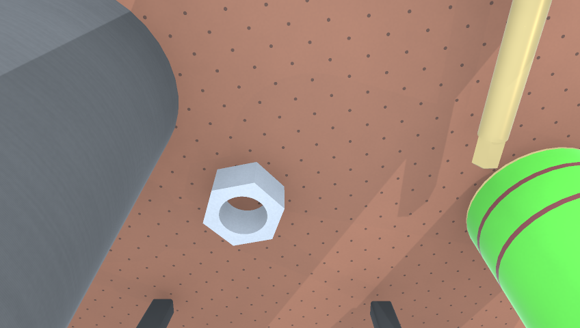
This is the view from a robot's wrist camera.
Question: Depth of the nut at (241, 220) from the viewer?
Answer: 0.142 meters

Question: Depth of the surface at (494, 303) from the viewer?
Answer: 0.180 meters

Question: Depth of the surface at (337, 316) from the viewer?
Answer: 0.183 meters

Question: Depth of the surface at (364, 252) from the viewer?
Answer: 0.160 meters

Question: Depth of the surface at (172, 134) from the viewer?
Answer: 0.129 meters

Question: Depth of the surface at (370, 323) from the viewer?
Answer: 0.186 meters

